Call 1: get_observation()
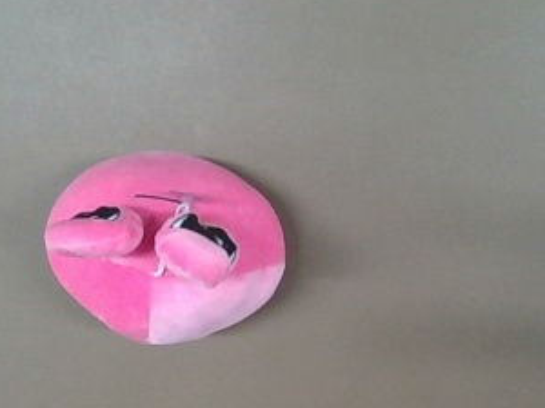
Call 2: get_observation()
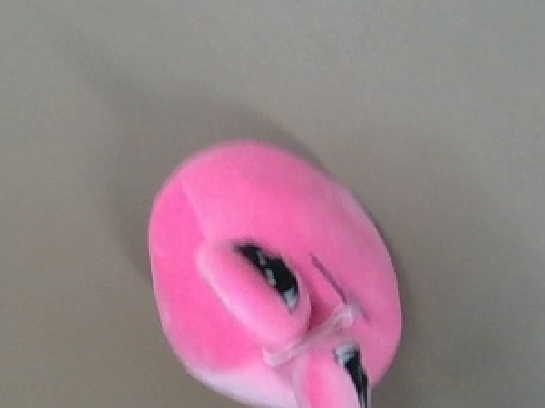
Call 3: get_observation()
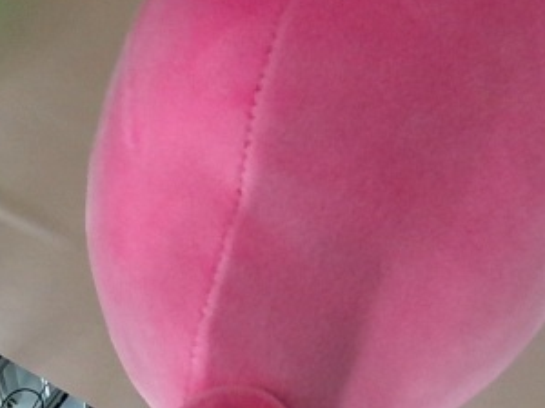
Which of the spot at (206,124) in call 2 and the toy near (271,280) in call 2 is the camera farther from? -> Looks like the spot at (206,124) in call 2.
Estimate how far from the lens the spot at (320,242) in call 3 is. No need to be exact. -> Close to 144 millimeters.
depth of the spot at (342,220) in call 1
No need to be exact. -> It's about 602 millimeters away.
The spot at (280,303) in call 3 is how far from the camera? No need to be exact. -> Around 142 millimeters.
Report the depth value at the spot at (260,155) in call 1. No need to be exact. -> 601 millimeters or so.
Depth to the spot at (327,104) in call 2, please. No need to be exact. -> Depth: 480 millimeters.
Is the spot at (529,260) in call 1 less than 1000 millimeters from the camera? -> yes
